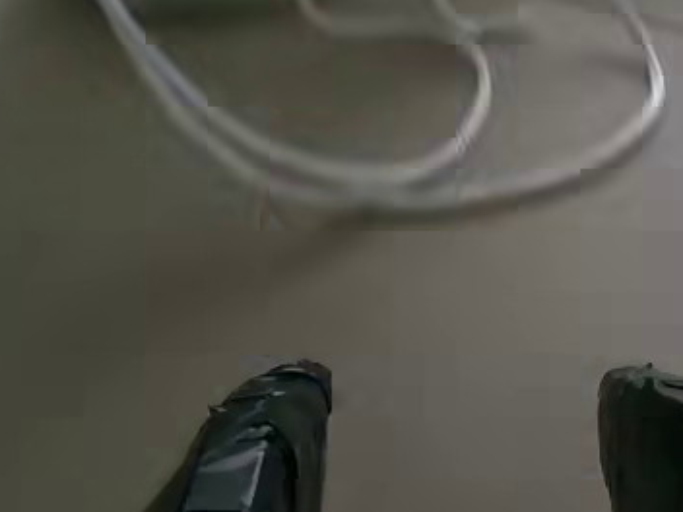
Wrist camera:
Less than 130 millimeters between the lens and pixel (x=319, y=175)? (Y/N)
N
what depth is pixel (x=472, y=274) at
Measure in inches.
6.2 inches
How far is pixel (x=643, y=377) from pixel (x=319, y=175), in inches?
4.3 inches
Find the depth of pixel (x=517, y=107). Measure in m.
0.200 meters
